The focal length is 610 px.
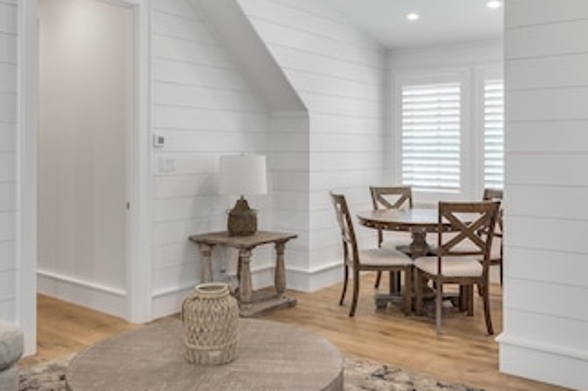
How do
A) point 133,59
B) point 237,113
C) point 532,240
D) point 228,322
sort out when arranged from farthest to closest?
point 237,113, point 133,59, point 532,240, point 228,322

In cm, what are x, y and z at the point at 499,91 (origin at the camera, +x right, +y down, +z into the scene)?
(211, -108, 621)

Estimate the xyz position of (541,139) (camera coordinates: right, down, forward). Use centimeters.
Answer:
(139, -33, 344)

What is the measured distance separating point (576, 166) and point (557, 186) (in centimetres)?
15

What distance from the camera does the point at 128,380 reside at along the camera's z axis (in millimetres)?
2418

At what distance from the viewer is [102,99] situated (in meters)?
4.73

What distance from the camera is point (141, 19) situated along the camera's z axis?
4.34 m

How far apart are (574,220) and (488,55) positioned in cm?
332

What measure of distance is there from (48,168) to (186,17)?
1.85 m

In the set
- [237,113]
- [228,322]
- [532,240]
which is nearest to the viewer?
[228,322]

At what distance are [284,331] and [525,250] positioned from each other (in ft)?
4.97

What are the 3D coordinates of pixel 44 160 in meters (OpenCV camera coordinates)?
(-2.21, -0.31, 5.31)

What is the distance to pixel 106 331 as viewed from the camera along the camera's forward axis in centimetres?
437

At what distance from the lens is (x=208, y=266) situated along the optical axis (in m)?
4.82

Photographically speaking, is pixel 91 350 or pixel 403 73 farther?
pixel 403 73

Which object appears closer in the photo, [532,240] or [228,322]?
[228,322]

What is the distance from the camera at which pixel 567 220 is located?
339cm

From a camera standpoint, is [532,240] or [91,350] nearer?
[91,350]

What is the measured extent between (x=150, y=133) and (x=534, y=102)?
264cm

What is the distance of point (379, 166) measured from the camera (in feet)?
21.8

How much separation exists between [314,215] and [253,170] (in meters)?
1.02

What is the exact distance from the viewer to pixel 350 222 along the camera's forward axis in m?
4.80

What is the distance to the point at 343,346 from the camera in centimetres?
410
